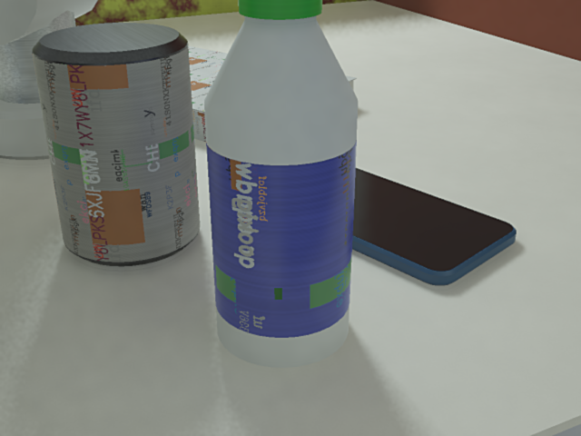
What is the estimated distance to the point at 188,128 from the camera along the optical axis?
13.97 inches

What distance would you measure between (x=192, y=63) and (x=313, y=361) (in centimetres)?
41.5

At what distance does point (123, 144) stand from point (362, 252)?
134 millimetres

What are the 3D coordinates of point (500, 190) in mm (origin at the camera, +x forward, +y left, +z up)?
(447, -133, 18)

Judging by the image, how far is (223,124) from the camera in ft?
0.82

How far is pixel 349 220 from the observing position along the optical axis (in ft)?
0.92

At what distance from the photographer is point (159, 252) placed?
36.1 centimetres

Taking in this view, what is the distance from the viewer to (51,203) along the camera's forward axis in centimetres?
43.1

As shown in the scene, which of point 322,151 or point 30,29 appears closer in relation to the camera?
point 322,151

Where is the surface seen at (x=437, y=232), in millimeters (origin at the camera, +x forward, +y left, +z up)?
(378, -79, -8)

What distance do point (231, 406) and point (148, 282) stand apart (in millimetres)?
102

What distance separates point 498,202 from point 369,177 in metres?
0.08

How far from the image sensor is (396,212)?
40.0cm

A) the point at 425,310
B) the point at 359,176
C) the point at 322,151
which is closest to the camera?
the point at 322,151

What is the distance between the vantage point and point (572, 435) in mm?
264

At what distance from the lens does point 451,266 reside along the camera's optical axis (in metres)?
0.35

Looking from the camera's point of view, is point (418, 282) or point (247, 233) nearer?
point (247, 233)
